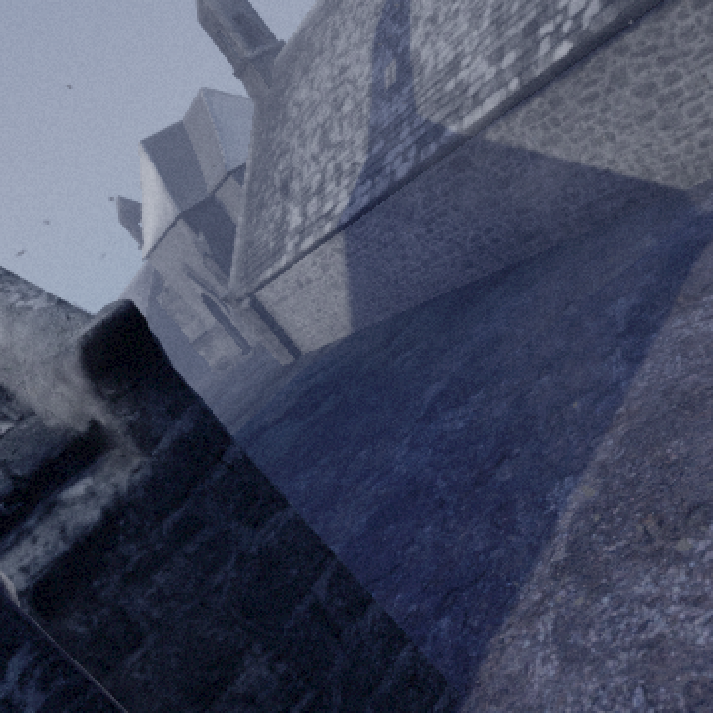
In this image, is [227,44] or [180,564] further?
[227,44]

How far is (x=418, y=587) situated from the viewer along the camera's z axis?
18.9ft

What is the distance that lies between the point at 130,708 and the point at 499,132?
1049 cm

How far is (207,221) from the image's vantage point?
31448 millimetres

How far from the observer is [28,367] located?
390 centimetres

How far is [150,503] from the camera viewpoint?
363 centimetres

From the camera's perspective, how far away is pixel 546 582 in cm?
461

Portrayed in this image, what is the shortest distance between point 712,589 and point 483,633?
5.62ft

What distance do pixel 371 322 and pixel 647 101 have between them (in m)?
10.7

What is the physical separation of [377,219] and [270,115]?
998 centimetres

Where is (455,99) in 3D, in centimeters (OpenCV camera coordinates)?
(202, -515, 1200)

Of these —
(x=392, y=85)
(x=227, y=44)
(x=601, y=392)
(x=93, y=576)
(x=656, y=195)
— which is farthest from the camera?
(x=227, y=44)

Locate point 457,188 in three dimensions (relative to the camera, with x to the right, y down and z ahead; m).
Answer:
(2.18, -3.58, 12.85)

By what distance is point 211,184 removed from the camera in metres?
31.2

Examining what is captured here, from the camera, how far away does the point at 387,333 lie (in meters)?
16.0

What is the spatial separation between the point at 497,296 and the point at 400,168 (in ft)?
12.7

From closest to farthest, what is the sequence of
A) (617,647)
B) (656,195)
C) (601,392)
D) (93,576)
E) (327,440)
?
1. (93,576)
2. (617,647)
3. (601,392)
4. (656,195)
5. (327,440)

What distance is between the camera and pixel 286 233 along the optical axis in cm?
1953

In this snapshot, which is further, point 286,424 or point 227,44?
point 227,44

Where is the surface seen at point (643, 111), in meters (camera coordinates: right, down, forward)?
(4.56, -3.90, 9.16)

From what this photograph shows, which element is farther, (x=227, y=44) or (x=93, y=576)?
(x=227, y=44)

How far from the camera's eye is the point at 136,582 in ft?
11.7

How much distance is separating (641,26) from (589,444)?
21.7ft
